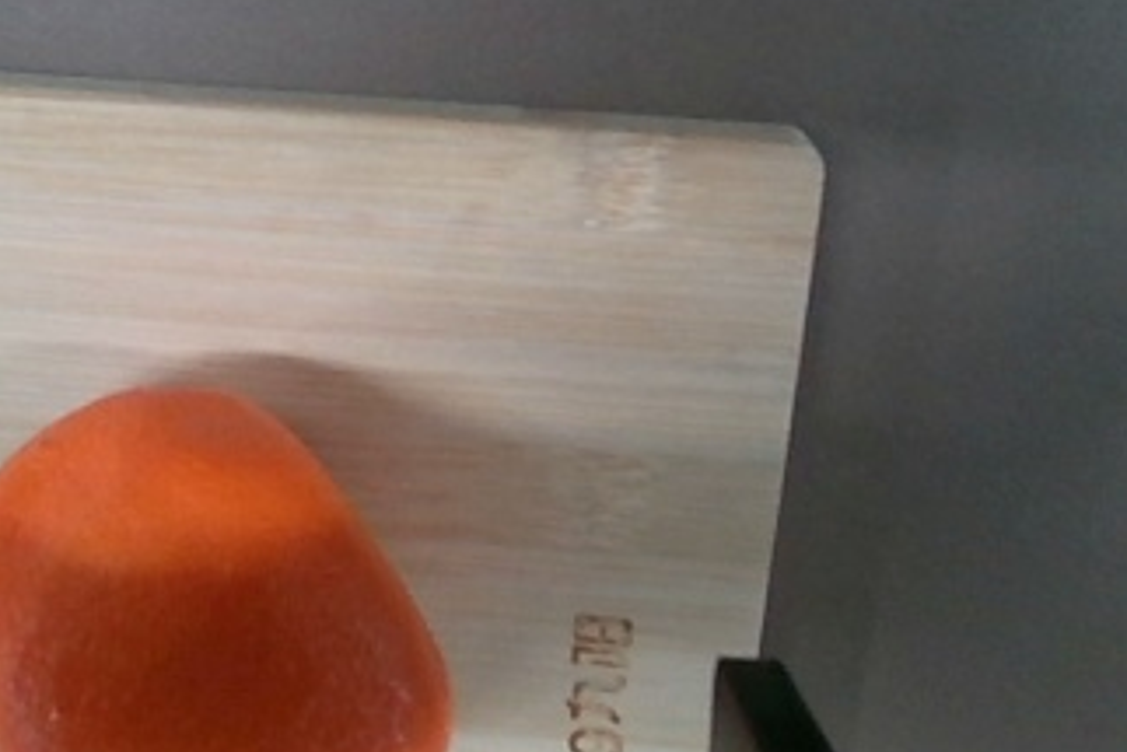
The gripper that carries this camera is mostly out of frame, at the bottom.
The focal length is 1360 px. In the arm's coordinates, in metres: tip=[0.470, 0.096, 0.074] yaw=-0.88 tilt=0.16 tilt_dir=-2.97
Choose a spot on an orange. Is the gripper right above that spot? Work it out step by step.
Orange: pixel (197, 673)
Going straight down, the gripper lands at: (320, 703)
Offset right in the picture ≈ -0.015 m
Offset up in the picture ≈ 0.005 m
Picture right, in the arm's axes = (cos(yaw), sin(yaw)) = (cos(-0.88), sin(-0.88)) = (0.637, -0.771)
Picture up, in the arm's axes = (-sin(yaw), cos(yaw)) = (0.771, 0.637)
Move = offset right · picture right + offset up · picture up = -0.015 · (0.637, -0.771) + 0.005 · (0.771, 0.637) = (-0.006, 0.015) m
Goal = tip + move = (0.470, 0.096) + (-0.006, 0.015) = (0.464, 0.111) m
Distance to move = √((-0.006)² + 0.015²) = 0.016 m
Lined up (within 0.02 m)? 0.016 < 0.02, so yes
